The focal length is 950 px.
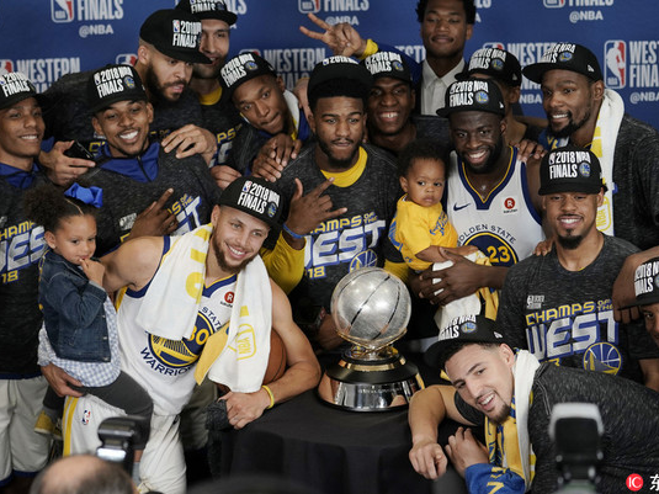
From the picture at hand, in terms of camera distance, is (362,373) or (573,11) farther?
(573,11)

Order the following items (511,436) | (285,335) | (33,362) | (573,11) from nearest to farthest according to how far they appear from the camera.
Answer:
(511,436), (285,335), (33,362), (573,11)

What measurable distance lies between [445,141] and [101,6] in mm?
2212

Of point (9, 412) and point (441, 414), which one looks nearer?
point (441, 414)

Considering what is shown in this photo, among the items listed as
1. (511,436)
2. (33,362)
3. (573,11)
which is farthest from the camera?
(573,11)

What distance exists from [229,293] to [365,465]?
0.92m

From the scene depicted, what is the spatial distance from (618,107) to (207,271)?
193cm

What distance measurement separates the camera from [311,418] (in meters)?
3.40

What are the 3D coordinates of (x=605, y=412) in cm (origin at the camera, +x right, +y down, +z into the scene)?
(86, 51, 298)

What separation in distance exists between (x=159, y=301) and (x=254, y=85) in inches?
52.9

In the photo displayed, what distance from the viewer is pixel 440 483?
3.14 meters

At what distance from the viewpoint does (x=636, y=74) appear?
5.54m

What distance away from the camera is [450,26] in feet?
16.1

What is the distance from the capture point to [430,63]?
4983mm

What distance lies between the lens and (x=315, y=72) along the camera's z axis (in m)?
4.23

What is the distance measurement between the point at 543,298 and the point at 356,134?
111 centimetres

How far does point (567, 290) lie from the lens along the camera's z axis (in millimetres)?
3616

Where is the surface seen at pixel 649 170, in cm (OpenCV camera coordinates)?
(136, -32, 407)

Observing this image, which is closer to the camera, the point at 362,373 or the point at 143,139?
the point at 362,373

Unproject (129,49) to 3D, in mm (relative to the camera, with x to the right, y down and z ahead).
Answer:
(-1151, -1137, 5474)

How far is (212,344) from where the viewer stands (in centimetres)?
361

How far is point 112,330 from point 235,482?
1897mm

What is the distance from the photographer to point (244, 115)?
15.0ft
